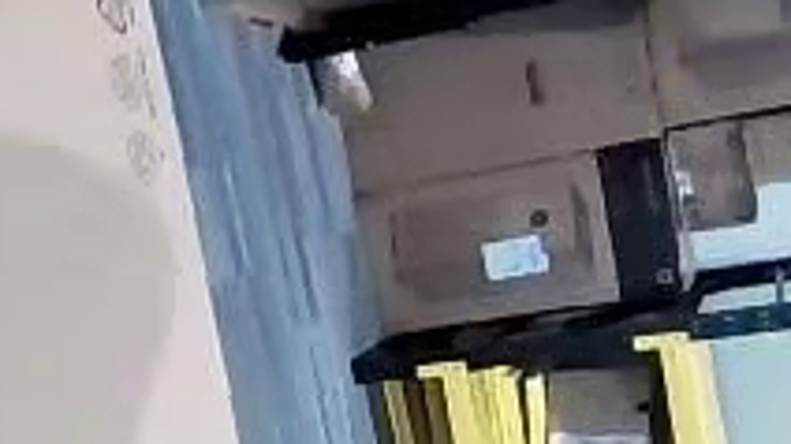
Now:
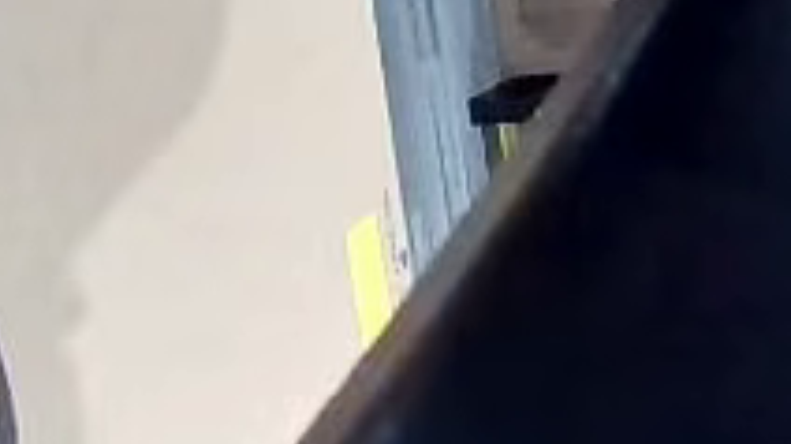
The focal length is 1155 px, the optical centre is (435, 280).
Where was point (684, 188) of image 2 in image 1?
moved
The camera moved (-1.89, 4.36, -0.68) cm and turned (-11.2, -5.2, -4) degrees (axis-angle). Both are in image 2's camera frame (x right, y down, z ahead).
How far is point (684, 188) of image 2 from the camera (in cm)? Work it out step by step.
Same point in image 1: it moved, so can't triangulate
Estimated depth ≈ 7.5 cm
